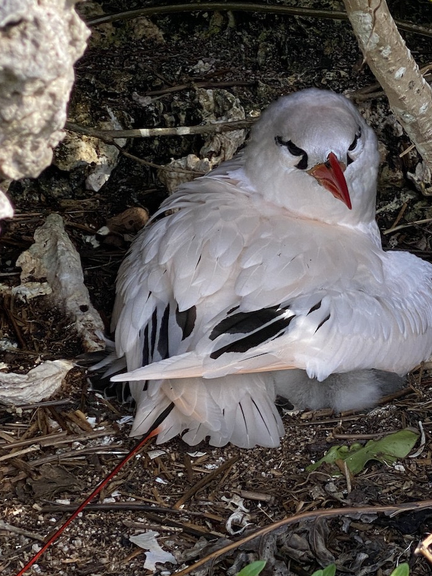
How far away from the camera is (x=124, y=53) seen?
4.38 m

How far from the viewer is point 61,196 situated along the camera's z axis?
4.22 meters

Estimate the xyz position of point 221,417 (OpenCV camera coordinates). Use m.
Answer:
(0.02, 0.46, 2.92)

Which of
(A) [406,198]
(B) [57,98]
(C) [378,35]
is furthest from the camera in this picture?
(A) [406,198]

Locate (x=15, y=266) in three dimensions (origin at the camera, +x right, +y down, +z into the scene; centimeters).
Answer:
(-89, -10, 373)

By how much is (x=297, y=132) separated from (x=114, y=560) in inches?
68.4

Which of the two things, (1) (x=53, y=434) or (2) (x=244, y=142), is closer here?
(1) (x=53, y=434)

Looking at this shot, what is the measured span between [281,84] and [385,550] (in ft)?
8.70

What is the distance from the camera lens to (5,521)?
2.58 meters

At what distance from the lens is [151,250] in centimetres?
322

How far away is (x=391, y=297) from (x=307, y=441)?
24.4 inches

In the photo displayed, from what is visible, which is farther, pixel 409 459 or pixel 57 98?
pixel 409 459

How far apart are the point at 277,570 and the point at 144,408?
0.82m

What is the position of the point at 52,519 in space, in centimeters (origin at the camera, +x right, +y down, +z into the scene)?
(-51, 73, 261)

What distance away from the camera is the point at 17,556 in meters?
2.45

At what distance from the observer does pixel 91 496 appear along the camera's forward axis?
8.80 feet

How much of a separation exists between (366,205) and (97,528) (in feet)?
5.76

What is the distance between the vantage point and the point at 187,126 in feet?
13.8

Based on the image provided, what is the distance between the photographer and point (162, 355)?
294cm

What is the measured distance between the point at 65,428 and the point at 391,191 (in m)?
2.15

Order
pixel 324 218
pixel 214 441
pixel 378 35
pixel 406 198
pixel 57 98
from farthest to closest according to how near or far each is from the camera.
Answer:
pixel 406 198 > pixel 324 218 > pixel 214 441 > pixel 378 35 > pixel 57 98

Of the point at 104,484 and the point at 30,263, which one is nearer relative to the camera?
the point at 104,484

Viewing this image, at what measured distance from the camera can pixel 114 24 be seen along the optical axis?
438 centimetres
